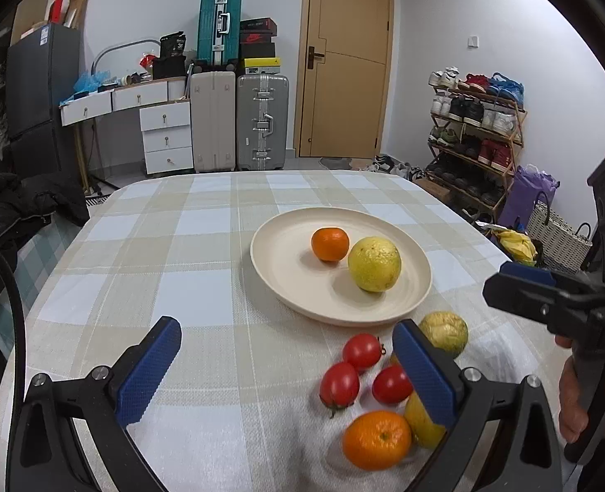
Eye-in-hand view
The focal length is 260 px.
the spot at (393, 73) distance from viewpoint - 220.7 cm
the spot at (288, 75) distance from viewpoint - 204.6 cm
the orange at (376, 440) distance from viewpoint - 12.0 cm
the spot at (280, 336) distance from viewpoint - 22.7 cm
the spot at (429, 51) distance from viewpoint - 167.5 cm
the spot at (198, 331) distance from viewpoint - 21.8 cm
